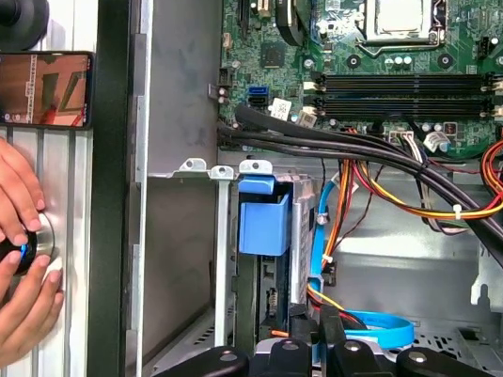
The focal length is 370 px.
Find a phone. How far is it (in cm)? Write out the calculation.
Position in the image: (39, 88)
Endpoints: (41, 52), (41, 127)
Apparent size = 127 - 52 = 75 px
True size ≈ 7.9 cm
Distance from the camera = focal length × true size / apparent size = 370 × 7.9 / 75 = 39.0 cm
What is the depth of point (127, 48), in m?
0.18
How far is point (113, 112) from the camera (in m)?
0.19
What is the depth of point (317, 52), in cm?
32.7
